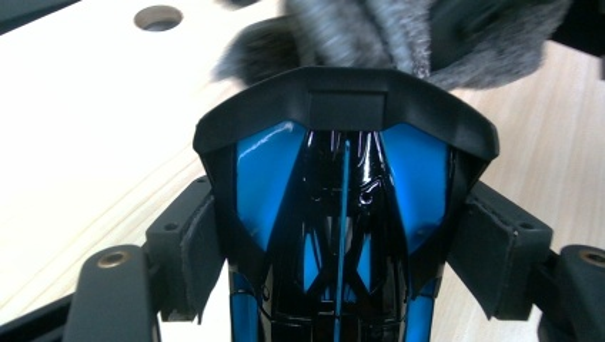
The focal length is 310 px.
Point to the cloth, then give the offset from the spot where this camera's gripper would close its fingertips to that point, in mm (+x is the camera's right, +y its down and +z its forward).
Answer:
[400,32], offset (23, -54, -11)

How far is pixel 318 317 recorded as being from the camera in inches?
3.09

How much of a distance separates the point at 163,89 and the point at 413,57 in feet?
0.752

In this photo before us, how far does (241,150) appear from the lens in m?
0.072

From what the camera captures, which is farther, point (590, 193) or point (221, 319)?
point (590, 193)

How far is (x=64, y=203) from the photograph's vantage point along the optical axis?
0.207m

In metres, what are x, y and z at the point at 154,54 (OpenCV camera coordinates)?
(-0.140, -0.111, 0.292)

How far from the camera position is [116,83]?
268 mm

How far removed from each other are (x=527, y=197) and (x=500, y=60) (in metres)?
0.170

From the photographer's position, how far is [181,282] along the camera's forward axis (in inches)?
2.46

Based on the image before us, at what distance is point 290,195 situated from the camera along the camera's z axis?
3.00 inches

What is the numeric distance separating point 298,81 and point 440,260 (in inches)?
2.21

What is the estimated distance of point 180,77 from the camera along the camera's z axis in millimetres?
278

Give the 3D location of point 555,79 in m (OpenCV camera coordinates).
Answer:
(0.265, -0.097, 0.322)

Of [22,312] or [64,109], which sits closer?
[22,312]

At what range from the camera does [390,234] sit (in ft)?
0.246

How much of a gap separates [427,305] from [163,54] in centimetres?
30.7

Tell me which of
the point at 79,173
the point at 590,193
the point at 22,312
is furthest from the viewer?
the point at 590,193
